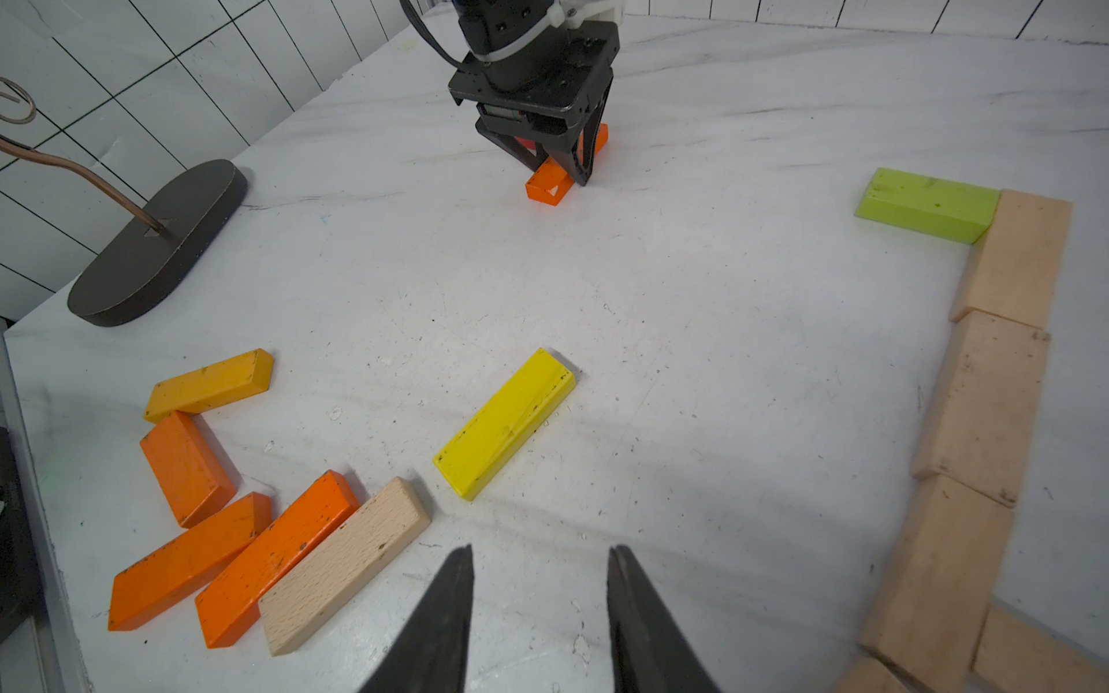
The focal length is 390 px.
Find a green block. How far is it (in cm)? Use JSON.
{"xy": [941, 208], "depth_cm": 22.8}
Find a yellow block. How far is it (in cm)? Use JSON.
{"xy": [517, 410], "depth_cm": 22.3}
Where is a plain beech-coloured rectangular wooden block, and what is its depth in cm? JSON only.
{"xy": [390, 521], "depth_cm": 20.7}
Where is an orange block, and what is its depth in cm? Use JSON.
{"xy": [325, 506], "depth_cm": 21.9}
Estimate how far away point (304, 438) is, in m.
0.262
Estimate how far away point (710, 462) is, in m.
0.199
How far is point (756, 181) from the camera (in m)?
0.288
